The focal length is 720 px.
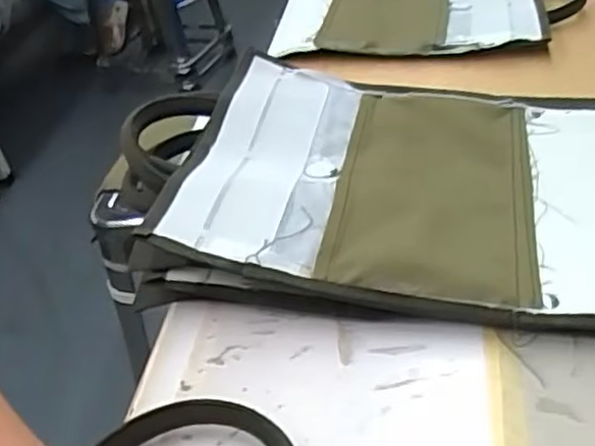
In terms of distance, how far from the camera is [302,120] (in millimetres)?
507

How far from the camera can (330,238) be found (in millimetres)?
405

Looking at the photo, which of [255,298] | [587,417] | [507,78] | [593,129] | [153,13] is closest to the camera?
[587,417]

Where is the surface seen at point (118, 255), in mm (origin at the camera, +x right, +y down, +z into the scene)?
(-262, 47, 1086)

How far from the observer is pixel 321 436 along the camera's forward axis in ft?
1.11

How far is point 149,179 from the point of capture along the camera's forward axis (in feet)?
1.43

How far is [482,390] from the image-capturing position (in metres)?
0.35

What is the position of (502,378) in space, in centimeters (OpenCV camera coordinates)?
(10.3, 7.8, 35.1)

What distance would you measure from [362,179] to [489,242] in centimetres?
9.6

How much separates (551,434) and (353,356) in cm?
10.6

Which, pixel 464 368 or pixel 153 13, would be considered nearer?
pixel 464 368

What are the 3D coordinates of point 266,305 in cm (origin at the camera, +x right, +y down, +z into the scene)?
(-1.7, 4.7, 40.6)

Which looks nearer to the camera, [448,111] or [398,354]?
[398,354]

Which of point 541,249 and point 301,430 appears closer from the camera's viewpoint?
point 301,430

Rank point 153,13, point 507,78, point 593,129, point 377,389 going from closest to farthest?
point 377,389 < point 593,129 < point 507,78 < point 153,13

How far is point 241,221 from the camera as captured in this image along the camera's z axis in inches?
16.15

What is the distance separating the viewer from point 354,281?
0.38 meters

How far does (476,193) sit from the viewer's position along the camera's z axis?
0.43m

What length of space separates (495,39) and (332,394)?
1.353 feet

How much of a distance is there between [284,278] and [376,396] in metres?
0.08

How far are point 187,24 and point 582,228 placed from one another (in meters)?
2.40

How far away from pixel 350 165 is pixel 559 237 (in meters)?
0.14

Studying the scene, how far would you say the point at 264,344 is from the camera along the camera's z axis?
0.39 m
